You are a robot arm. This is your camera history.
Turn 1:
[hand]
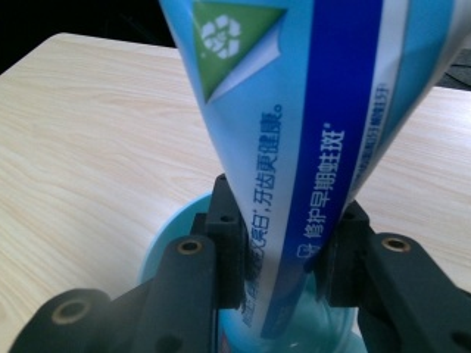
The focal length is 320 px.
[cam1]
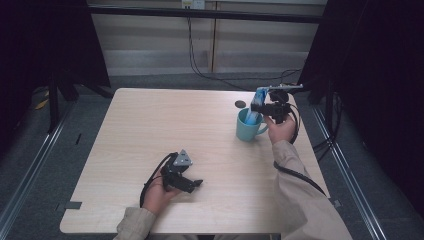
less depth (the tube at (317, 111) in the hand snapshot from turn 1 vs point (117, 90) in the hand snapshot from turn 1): tube at (317, 111) in the hand snapshot from turn 1
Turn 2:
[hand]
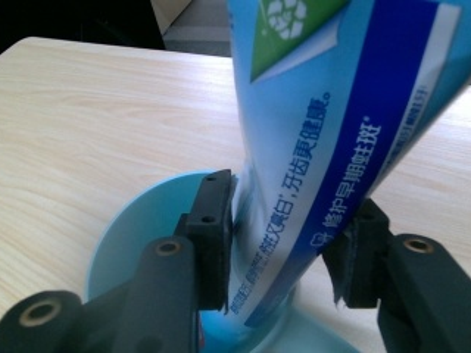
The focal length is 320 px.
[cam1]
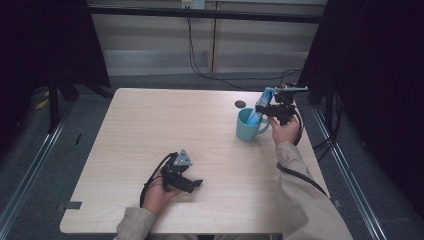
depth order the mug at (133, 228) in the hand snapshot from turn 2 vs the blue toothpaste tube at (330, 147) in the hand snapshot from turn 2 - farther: mug
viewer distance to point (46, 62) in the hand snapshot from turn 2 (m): 0.478
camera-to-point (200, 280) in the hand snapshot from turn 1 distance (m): 0.061
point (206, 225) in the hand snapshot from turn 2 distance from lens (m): 0.075
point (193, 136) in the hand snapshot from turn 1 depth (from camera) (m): 0.325
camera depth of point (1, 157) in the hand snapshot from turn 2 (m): 0.368
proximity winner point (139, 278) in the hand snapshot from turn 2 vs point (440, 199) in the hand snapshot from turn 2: point (139, 278) in the hand snapshot from turn 2
